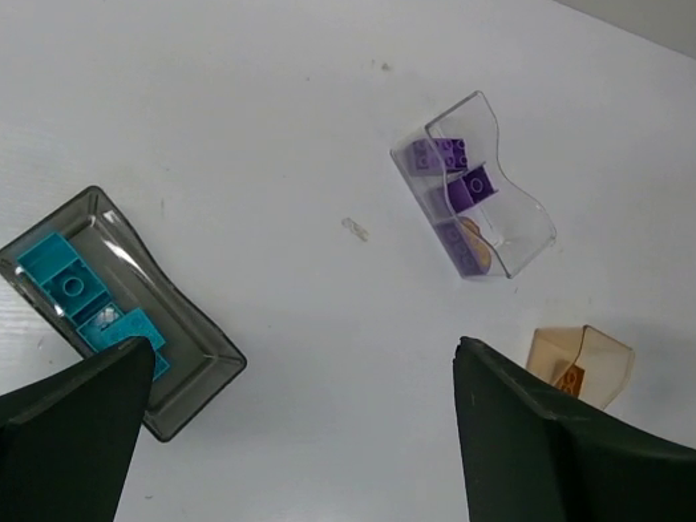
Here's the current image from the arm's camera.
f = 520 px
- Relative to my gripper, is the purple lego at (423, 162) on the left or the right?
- Right
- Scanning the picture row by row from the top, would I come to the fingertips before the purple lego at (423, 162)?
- No
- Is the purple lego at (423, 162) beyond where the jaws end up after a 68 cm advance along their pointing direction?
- No
